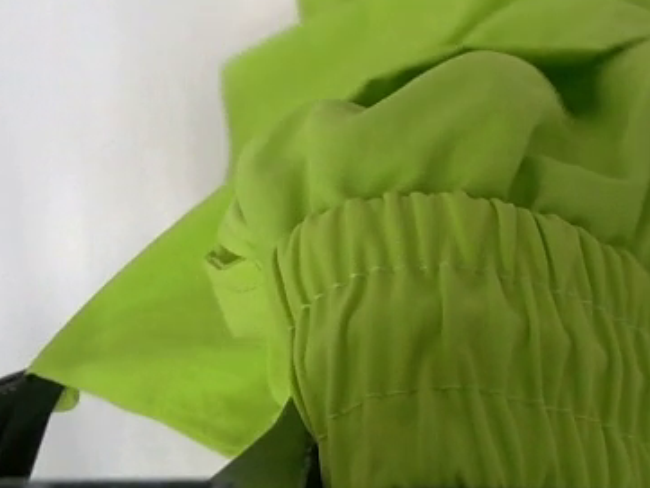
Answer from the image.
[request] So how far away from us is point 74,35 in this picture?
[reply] 66.4 cm.
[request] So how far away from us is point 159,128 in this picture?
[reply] 59.6 cm.
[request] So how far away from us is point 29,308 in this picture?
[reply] 72.2 cm.
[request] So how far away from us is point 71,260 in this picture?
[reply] 67.6 cm.
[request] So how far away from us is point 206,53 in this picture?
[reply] 55.9 cm.
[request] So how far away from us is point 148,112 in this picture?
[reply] 60.4 cm.
